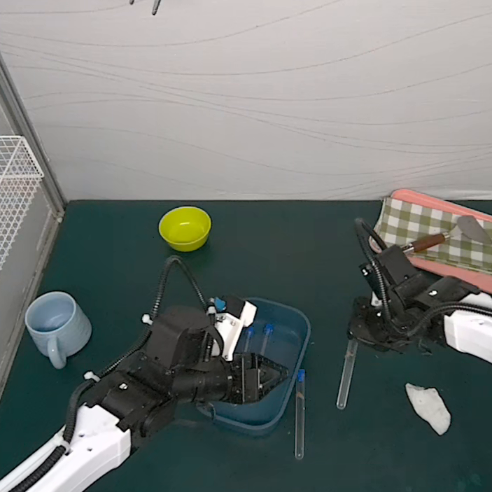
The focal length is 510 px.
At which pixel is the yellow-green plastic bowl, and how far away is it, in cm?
(184, 228), 115.1 cm
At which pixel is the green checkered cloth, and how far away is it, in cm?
(411, 221), 119.9 cm
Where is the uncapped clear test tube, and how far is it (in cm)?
(301, 404), 90.9 cm
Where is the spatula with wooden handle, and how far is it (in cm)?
(469, 225), 118.6 cm
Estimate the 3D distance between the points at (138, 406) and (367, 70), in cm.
75.2
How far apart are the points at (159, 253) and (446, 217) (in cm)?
66.6
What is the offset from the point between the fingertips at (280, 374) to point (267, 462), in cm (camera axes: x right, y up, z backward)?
-2.2, -17.1, -9.4
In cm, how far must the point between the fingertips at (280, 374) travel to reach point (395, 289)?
22.1
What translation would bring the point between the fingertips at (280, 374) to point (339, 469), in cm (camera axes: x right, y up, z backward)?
9.7, -18.0, -8.8
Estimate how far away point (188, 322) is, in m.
0.622
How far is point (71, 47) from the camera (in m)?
0.973
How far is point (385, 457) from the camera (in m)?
0.857
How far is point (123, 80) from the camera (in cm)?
102.6
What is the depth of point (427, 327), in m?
0.630
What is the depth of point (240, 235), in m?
1.142
